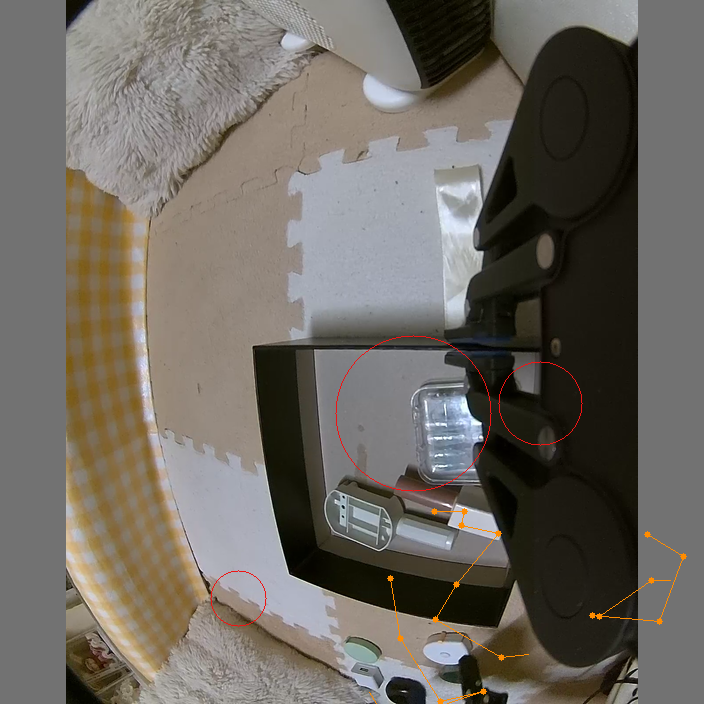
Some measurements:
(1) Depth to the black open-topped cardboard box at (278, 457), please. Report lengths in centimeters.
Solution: 23 centimetres
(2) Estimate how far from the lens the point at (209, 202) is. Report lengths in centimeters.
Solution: 32 centimetres
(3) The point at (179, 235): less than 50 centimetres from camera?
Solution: yes
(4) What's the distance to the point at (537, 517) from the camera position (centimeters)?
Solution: 5 centimetres
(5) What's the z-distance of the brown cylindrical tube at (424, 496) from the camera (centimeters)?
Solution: 21 centimetres
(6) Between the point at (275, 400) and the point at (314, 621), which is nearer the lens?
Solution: the point at (275, 400)
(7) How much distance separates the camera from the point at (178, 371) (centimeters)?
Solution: 36 centimetres
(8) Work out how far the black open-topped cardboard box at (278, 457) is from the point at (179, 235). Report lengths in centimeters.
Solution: 30 centimetres
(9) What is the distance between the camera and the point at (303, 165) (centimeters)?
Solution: 26 centimetres
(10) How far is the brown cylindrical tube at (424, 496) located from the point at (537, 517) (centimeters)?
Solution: 18 centimetres
